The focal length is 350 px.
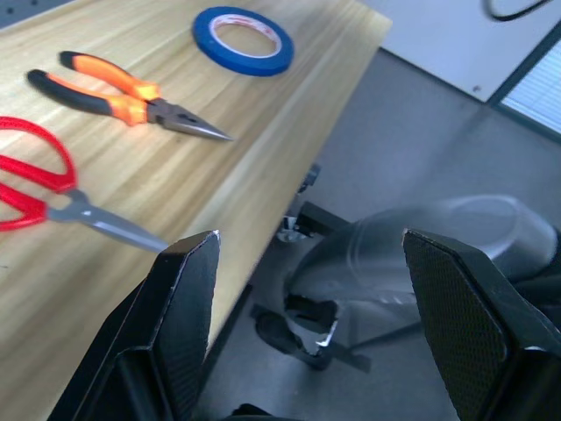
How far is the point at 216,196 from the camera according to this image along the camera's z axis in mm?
272

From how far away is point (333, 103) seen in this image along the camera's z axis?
1.233 feet

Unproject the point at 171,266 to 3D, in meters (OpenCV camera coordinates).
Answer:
(-0.024, 0.012, 0.076)

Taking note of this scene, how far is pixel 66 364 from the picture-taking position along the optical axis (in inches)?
7.26

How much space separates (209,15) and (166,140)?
0.193m

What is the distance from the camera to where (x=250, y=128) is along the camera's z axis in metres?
0.318

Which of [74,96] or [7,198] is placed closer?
[7,198]

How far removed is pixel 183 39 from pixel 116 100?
134 mm

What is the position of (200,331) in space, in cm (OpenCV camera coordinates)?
(-2.0, 2.9, 8.4)

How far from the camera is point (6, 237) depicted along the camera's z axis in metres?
0.210

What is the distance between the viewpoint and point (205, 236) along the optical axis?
98 mm

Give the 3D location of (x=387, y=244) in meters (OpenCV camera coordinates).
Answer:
(0.117, 0.035, 0.382)

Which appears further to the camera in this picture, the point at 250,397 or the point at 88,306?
the point at 250,397

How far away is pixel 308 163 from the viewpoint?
313 mm

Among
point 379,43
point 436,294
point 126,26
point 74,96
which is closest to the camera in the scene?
point 436,294

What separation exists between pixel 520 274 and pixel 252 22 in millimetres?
388

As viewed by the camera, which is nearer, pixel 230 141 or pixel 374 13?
pixel 230 141

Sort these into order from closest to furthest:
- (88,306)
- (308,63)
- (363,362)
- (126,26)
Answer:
1. (88,306)
2. (126,26)
3. (308,63)
4. (363,362)

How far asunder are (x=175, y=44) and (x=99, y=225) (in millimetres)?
225

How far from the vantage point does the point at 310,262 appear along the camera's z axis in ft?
1.665

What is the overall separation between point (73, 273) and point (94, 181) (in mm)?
69

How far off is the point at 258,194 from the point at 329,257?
0.683 ft

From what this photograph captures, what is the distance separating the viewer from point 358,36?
0.491 meters
